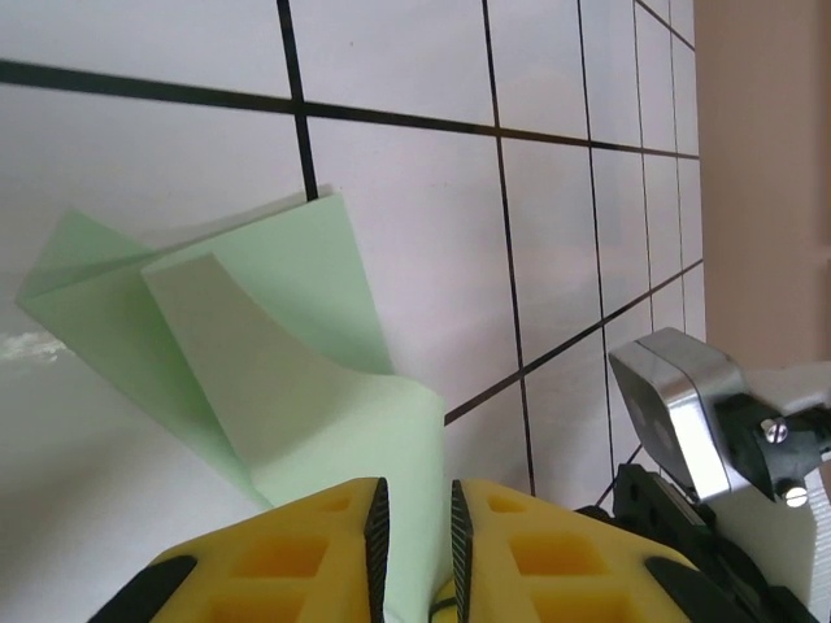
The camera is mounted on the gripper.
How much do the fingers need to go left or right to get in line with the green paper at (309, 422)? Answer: Left 2.8 centimeters.
